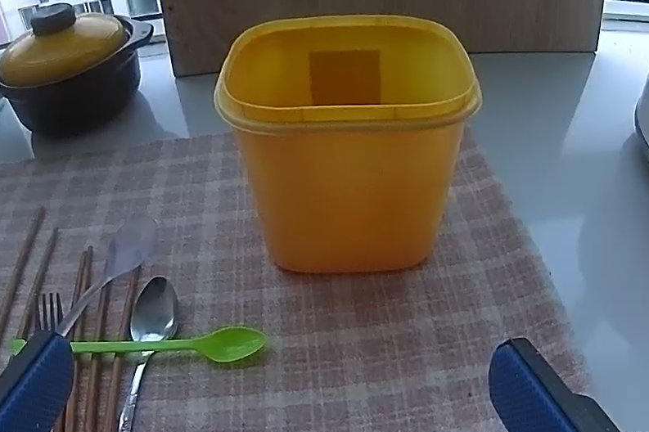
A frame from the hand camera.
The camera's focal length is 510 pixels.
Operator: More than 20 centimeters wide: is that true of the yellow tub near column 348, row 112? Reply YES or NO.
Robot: NO
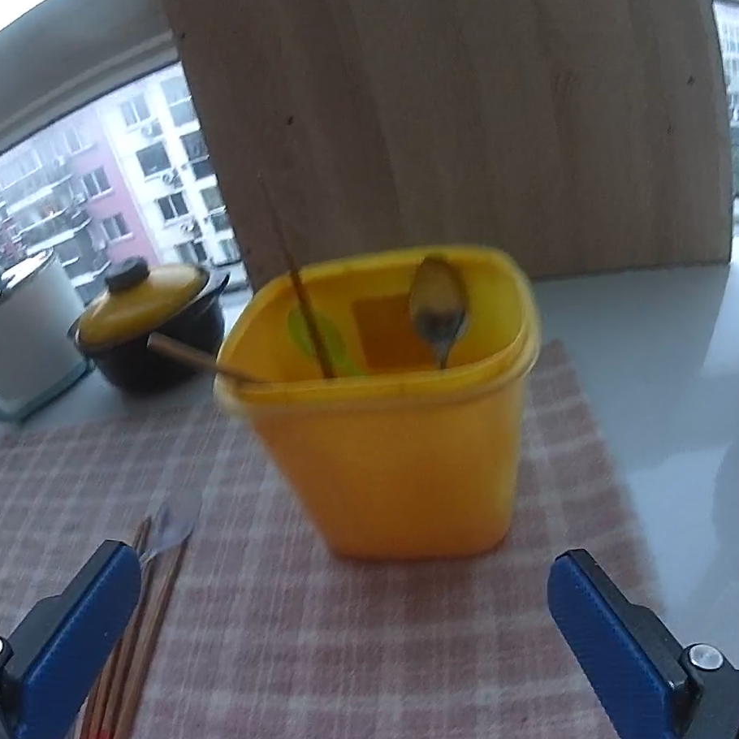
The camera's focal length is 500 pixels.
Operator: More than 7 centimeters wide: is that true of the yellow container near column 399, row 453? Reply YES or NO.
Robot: YES
